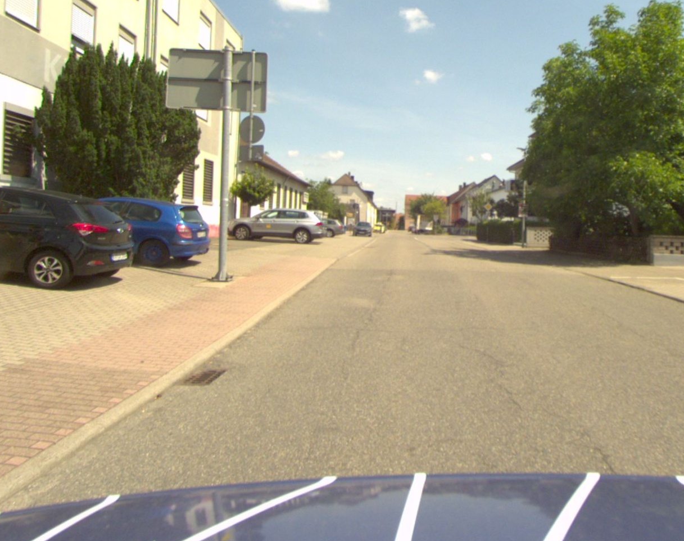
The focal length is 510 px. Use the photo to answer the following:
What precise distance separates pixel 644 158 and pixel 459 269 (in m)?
7.63

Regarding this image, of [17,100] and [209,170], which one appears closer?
[17,100]

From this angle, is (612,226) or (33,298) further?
(612,226)

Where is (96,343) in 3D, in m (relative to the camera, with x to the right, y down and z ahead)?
(-2.81, 0.82, 6.74)

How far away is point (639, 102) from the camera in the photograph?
52.6ft

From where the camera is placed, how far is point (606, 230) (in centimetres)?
1972

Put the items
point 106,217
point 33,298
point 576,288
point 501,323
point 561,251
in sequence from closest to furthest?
point 501,323 < point 33,298 < point 106,217 < point 576,288 < point 561,251

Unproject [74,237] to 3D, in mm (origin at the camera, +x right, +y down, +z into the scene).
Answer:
(-3979, -558, 8592)

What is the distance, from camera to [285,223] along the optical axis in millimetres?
24856

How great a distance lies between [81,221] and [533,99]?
1846 cm

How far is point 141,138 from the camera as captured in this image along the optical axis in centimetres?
1339

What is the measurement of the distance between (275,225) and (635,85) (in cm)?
1644

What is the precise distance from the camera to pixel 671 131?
627 inches

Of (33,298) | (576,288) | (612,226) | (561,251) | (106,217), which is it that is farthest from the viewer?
(561,251)

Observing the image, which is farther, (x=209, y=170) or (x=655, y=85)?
(x=209, y=170)

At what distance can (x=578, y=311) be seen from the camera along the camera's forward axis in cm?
856

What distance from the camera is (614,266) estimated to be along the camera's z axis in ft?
55.9

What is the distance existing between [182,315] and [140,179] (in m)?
6.59

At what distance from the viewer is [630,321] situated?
7651 millimetres

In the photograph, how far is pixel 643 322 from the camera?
24.7ft

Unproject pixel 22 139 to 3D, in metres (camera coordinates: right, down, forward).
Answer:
(-7.45, -3.20, 13.36)

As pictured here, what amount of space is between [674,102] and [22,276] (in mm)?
18250

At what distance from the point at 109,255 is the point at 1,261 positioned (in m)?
1.40
